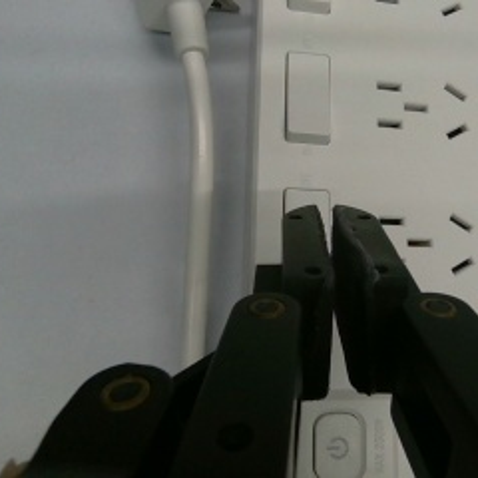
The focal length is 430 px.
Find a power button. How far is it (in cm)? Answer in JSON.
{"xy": [339, 429], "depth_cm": 11.9}
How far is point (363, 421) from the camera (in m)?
0.12
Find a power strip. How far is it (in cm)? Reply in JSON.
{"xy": [379, 140], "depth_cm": 13.5}
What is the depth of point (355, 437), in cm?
11.9
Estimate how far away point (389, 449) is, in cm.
12.1
